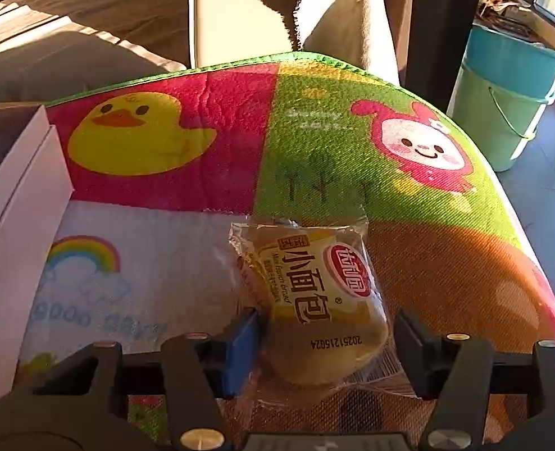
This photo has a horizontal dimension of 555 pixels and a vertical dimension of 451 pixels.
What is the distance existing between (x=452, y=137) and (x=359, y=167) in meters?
0.121

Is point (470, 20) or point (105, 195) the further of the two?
point (470, 20)

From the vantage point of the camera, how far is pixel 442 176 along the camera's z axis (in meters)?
0.282

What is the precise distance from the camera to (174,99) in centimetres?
34.9

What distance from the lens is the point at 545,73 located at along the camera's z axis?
0.961 meters

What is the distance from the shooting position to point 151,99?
0.346 m

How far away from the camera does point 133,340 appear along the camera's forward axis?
7.30 inches

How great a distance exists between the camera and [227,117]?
327mm

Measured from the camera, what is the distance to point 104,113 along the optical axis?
0.330 meters

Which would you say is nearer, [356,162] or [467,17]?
[356,162]

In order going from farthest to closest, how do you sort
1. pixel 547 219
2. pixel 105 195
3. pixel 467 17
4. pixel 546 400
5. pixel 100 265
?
pixel 547 219 → pixel 467 17 → pixel 105 195 → pixel 100 265 → pixel 546 400

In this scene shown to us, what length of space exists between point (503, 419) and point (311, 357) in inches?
3.79

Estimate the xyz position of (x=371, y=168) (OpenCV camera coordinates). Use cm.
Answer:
(6.3, -3.9, 27.7)

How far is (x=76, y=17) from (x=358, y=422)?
3.004ft

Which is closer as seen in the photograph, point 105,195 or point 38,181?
point 38,181

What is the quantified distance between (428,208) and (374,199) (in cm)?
3.6

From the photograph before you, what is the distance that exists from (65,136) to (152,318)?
0.194 metres

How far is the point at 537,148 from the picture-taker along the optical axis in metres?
1.389

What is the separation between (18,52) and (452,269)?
0.816 metres

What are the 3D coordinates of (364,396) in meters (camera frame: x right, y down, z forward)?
(0.036, 0.074, 0.167)

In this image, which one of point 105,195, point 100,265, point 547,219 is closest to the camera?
point 100,265

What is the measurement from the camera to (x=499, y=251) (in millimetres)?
237

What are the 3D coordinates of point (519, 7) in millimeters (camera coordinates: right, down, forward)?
(1832, -1710, 2536)
